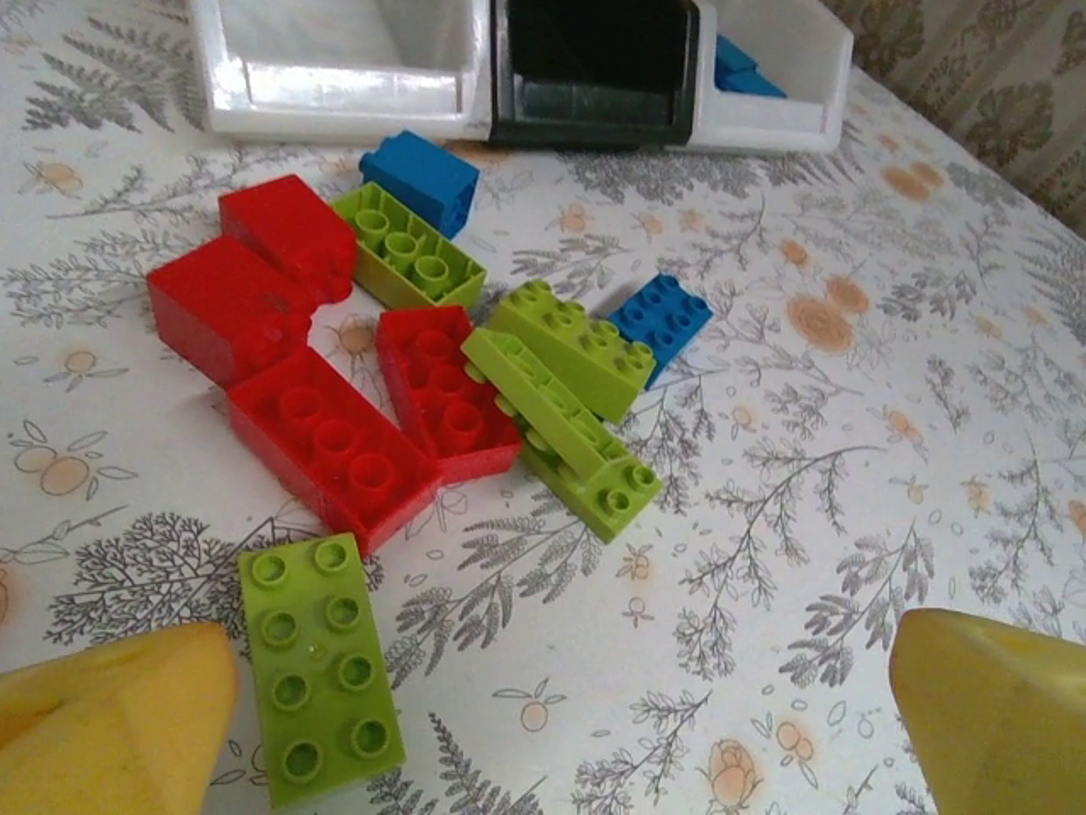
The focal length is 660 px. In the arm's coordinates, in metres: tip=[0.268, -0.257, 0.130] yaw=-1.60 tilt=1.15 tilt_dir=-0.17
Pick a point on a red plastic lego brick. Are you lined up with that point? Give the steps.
Red plastic lego brick: pixel (450, 416)
Where the gripper would land, going straight down: (434, 786)
Gap right in the image ≈ -0.009 m (measured parallel to the ground, though from here the point appears right of the landing spot)
Gap up in the image ≈ 0.107 m
Image right, in the arm's axes = (cos(yaw), sin(yaw)) = (cos(-1.60), sin(-1.60)) = (-0.029, -1.000)
Image up, in the arm's axes = (-sin(yaw), cos(yaw)) = (1.000, -0.029)
Move = gap right × image right + gap up × image up = -0.009 × (-0.029, -1.000) + 0.107 × (1.000, -0.029) = (0.107, 0.006) m
New position = tip + move = (0.268, -0.257) + (0.107, 0.006) = (0.375, -0.251) m
Distance to move = √(0.107² + 0.006²) = 0.107 m
Lined up (within 0.02 m)? 0.107 ≥ 0.02, so no
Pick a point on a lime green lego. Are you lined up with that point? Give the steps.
Lime green lego: pixel (326, 708)
Where the gripper would land, going straight down: (434, 786)
Gap right in the image ≈ -0.031 m
Gap up in the image ≈ 0.013 m
Image right, in the arm's axes = (cos(yaw), sin(yaw)) = (cos(-1.60), sin(-1.60)) = (-0.029, -1.000)
Image up, in the arm's axes = (-sin(yaw), cos(yaw)) = (1.000, -0.029)
Move = gap right × image right + gap up × image up = -0.031 × (-0.029, -1.000) + 0.013 × (1.000, -0.029) = (0.014, 0.031) m
New position = tip + move = (0.268, -0.257) + (0.014, 0.031) = (0.282, -0.226) m
Distance to move = √(0.014² + 0.031²) = 0.034 m
Lined up (within 0.02 m)? 0.034 ≥ 0.02, so no
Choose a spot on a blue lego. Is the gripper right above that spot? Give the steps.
Blue lego: pixel (419, 174)
Where the gripper would land, going straight down: (434, 786)
Gap right in the image ≈ -0.035 m
Gap up in the image ≈ 0.215 m
Image right, in the arm's axes = (cos(yaw), sin(yaw)) = (cos(-1.60), sin(-1.60)) = (-0.029, -1.000)
Image up, in the arm's axes = (-sin(yaw), cos(yaw)) = (1.000, -0.029)
Move = gap right × image right + gap up × image up = -0.035 × (-0.029, -1.000) + 0.215 × (1.000, -0.029) = (0.216, 0.029) m
New position = tip + move = (0.268, -0.257) + (0.216, 0.029) = (0.484, -0.228) m
Distance to move = √(0.216² + 0.029²) = 0.218 m
Lined up (within 0.02 m)? 0.218 ≥ 0.02, so no
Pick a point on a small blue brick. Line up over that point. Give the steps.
Small blue brick: pixel (662, 318)
Where the gripper would land, going straight down: (434, 786)
Gap right in the image ≈ 0.077 m
Gap up in the image ≈ 0.179 m
Image right, in the arm's axes = (cos(yaw), sin(yaw)) = (cos(-1.60), sin(-1.60)) = (-0.029, -1.000)
Image up, in the arm's axes = (-sin(yaw), cos(yaw)) = (1.000, -0.029)
Move = gap right × image right + gap up × image up = 0.077 × (-0.029, -1.000) + 0.179 × (1.000, -0.029) = (0.177, -0.082) m
New position = tip + move = (0.268, -0.257) + (0.177, -0.082) = (0.445, -0.339) m
Distance to move = √(0.177² + (-0.082)²) = 0.195 m
Lined up to begin with (within 0.02 m)? 0.195 ≥ 0.02, so no
